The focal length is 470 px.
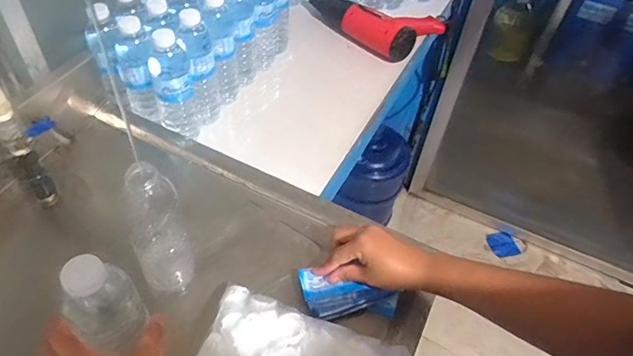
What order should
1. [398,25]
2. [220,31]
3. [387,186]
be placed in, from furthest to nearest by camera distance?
[387,186] → [398,25] → [220,31]

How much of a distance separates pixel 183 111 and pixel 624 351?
627mm

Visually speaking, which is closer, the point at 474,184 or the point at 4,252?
the point at 4,252

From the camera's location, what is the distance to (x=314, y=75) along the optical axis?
994mm

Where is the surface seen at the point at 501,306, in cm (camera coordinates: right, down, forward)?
(19.1, 13.3, 50.1)

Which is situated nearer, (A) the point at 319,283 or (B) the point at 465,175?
(A) the point at 319,283

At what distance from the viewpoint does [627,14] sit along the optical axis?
176.1 cm

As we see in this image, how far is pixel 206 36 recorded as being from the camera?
727 mm

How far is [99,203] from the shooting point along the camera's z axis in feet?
2.411

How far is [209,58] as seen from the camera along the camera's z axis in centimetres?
74.5

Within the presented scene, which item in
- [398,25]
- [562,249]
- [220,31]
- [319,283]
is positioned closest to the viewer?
[319,283]

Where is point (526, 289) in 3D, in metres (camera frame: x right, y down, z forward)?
(0.213, 0.112, 0.491)

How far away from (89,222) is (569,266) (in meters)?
1.578

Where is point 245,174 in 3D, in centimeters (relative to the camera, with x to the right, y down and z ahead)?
(-10.8, -0.6, 70.4)

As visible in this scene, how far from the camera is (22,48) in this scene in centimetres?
63.2

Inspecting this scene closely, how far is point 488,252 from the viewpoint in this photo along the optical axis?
5.453ft

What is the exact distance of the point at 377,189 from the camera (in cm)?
144.3

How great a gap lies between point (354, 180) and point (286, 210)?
0.780 metres

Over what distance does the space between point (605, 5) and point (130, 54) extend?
5.913 ft

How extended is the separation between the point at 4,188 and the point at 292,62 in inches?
22.88

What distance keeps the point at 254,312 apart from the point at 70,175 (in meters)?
0.396

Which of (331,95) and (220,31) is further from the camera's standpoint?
(331,95)

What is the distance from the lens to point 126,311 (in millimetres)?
405
